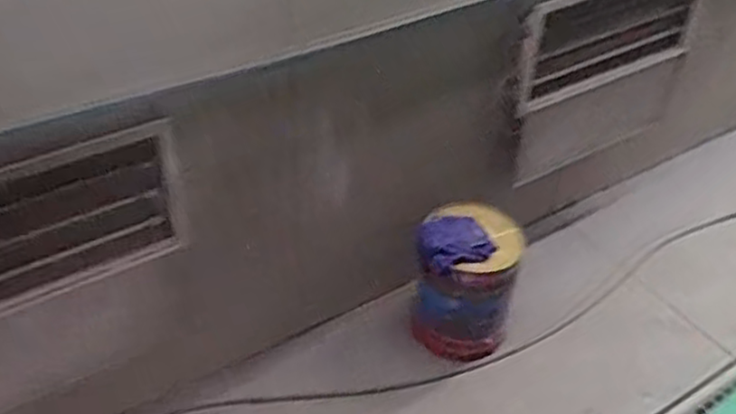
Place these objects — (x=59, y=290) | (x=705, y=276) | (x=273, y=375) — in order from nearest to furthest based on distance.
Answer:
1. (x=59, y=290)
2. (x=273, y=375)
3. (x=705, y=276)

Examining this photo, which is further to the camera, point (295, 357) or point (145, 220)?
point (295, 357)

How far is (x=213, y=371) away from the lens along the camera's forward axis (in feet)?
5.723

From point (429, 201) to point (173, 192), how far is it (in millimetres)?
826

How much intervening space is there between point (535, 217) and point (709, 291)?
550 mm

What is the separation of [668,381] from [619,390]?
7.21 inches

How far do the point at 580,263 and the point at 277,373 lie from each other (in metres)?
0.961

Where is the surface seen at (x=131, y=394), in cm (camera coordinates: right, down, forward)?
(-55.2, 43.8, 168.5)

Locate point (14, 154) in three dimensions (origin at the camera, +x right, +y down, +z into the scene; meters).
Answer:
(-0.507, -0.076, 1.034)

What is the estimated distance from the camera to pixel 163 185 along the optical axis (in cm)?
124.9

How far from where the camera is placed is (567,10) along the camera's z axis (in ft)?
5.267

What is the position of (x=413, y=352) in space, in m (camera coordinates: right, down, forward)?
(0.117, 0.374, 1.851)

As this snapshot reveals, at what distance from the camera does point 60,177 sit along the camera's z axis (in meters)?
1.122

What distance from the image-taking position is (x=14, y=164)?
1047 mm

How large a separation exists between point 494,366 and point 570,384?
19.1 cm

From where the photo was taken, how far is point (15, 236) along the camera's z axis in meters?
1.139

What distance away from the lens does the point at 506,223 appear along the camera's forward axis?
1786 mm

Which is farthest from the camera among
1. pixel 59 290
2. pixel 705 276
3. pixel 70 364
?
pixel 705 276

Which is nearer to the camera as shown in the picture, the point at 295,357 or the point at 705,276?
the point at 295,357

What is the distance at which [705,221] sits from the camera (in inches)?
88.00

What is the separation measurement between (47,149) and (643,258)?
173.8 centimetres

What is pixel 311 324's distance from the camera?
6.115ft

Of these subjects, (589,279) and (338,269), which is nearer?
(338,269)
